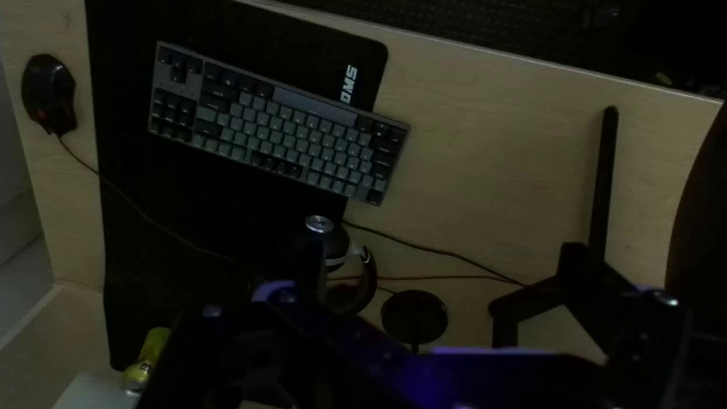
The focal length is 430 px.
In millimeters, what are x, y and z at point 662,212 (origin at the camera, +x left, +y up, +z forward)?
(-448, -12, 639)

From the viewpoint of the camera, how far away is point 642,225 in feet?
2.149

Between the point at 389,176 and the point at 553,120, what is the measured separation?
0.783ft

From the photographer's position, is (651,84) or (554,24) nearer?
(651,84)

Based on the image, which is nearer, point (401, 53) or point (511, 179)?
point (401, 53)

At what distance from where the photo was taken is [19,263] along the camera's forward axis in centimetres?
95.6

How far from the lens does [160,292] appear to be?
0.828 metres

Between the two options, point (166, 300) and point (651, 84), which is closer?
point (651, 84)

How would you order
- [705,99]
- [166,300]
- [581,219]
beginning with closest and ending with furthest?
[705,99], [581,219], [166,300]

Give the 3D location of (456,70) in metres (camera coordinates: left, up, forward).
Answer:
(-0.122, 0.176, 0.564)

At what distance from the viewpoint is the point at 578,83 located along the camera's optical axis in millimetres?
557

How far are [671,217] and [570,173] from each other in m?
0.175

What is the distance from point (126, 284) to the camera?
826 millimetres

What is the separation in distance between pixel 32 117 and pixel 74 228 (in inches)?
8.46

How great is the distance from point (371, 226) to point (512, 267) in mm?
248

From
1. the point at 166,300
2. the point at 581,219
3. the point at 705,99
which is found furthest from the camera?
the point at 166,300

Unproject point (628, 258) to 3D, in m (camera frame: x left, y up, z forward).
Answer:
(-0.428, -0.088, 0.689)

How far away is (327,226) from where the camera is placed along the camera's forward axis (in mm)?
646

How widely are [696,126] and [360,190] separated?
46.3cm

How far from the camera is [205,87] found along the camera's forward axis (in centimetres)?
59.0

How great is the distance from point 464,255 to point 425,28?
0.363m

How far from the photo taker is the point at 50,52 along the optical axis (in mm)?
607

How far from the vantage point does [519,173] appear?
0.630 meters
